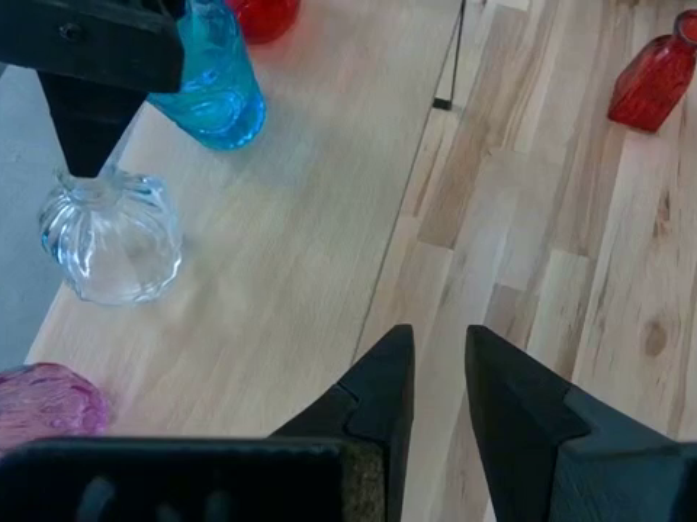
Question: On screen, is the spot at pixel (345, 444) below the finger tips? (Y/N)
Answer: Y.

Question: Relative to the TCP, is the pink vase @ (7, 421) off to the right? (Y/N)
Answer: N

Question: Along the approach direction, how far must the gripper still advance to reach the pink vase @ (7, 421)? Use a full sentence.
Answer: Along the gripper's pointing direction, the pink vase @ (7, 421) lies ahead of the fingertips by 87 millimeters.

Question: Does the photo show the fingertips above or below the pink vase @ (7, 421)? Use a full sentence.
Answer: In the photo, the fingertips are above the pink vase @ (7, 421).

